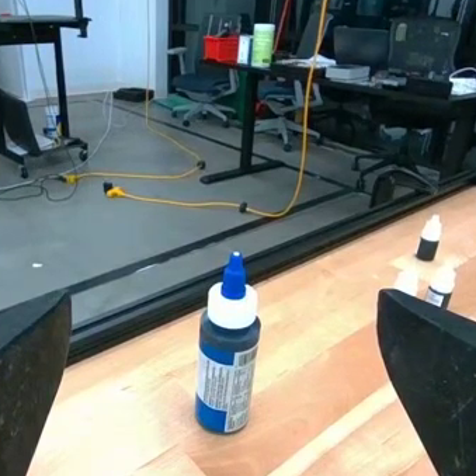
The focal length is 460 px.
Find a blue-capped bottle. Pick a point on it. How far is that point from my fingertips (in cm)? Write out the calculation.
Where the fingertips would meet: at (227, 313), depth: about 11.0 cm
Blue-capped bottle: at (229, 322), depth: about 24.4 cm
Ahead = object depth - fingertip depth = 24.4 - 11.0 = 13.4 cm
Right of the fingertips: about 1.4 cm
Down from the fingertips: about 2.8 cm
Total distance = sqrt(ahead^2 + right^2 + down^2) = sqrt(13.4^2 + 1.4^2 + 2.8^2) = 13.8 cm
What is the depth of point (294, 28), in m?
3.285
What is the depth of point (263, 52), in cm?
244.8
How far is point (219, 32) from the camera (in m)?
2.930
